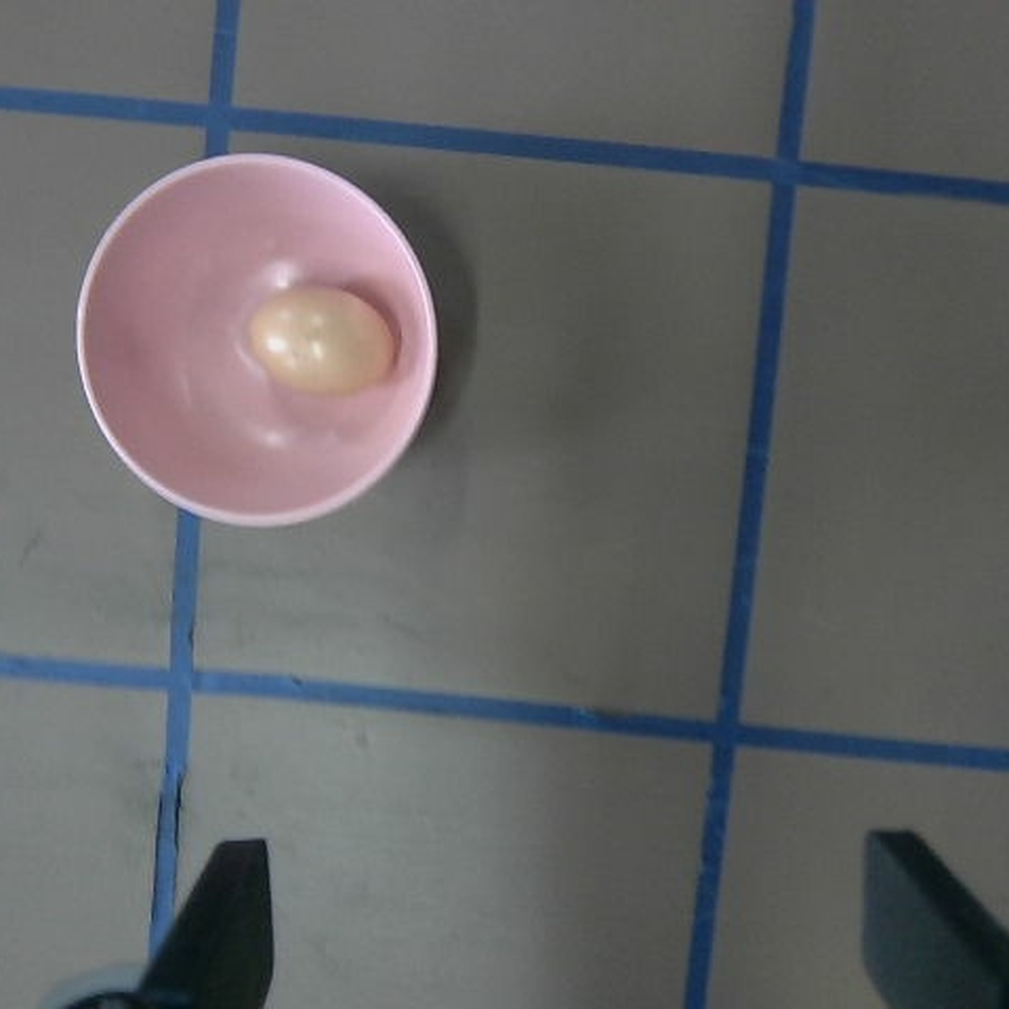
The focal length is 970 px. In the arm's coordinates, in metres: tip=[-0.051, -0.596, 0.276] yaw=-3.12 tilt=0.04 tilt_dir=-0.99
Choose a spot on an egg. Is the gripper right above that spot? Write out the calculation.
Egg: pixel (320, 337)
Where the gripper would land: (525, 597)
Gap right in the image ≈ -0.080 m
Gap up in the image ≈ 0.108 m
Image right, in the arm's axes = (cos(yaw), sin(yaw)) = (cos(-3.12), sin(-3.12)) = (-1.000, -0.022)
Image up, in the arm's axes = (-sin(yaw), cos(yaw)) = (0.022, -1.000)
Move = gap right × image right + gap up × image up = -0.080 × (-1.000, -0.022) + 0.108 × (0.022, -1.000) = (0.082, -0.106) m
Target = tip + move = (-0.051, -0.596) + (0.082, -0.106) = (0.031, -0.702) m
Distance to move = √(0.082² + (-0.106)²) = 0.134 m
Lined up (within 0.02 m)? 0.134 ≥ 0.02, so no
